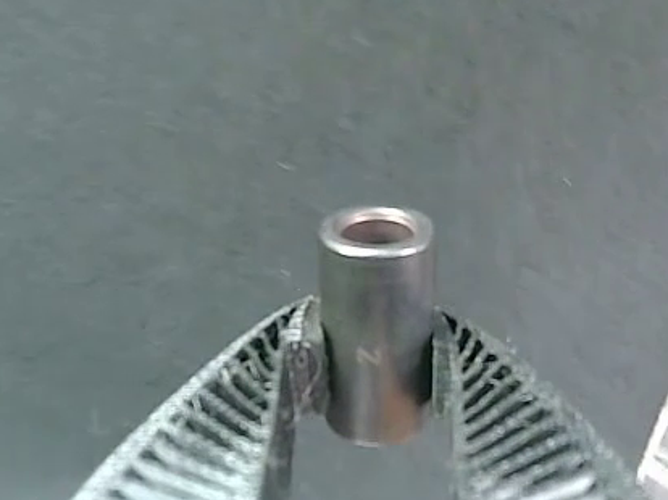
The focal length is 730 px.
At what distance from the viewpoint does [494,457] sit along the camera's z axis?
9.4 cm

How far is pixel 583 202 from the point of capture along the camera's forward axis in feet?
0.768

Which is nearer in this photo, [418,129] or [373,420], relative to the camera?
[373,420]

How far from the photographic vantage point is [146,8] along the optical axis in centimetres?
23.0

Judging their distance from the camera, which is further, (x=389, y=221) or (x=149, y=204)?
(x=149, y=204)

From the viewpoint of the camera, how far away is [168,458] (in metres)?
0.095

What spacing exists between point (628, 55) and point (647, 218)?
0.204ft

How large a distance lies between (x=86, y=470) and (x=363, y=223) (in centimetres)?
11.1

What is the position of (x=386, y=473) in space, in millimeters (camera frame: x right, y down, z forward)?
(15, 61, 206)

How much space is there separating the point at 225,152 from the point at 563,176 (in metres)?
0.110

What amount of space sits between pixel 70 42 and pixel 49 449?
0.378ft

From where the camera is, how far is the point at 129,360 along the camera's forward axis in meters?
0.200

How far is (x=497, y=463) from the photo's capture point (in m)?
0.093

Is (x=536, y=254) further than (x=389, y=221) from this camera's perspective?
Yes

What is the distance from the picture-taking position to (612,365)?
0.723 feet

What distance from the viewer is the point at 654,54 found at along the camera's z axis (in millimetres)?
254

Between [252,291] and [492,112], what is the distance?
100 millimetres

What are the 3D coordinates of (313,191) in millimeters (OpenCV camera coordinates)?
(-6, -18, 221)

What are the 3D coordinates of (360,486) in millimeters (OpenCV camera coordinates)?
(7, 64, 204)

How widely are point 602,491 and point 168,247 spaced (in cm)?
14.8

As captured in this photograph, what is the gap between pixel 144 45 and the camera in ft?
0.741
